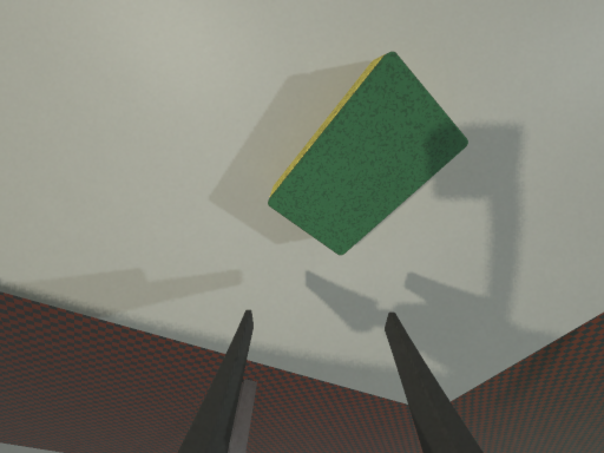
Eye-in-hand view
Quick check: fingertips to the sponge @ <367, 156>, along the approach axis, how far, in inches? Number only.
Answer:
1.2
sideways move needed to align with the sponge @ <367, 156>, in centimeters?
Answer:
2.3 to the right
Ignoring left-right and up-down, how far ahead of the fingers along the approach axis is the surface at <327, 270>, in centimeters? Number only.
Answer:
6.1
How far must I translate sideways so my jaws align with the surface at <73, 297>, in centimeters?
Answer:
22.0 to the left
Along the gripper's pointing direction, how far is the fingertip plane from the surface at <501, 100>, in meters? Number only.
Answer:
0.059
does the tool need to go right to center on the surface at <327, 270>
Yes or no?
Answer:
Yes
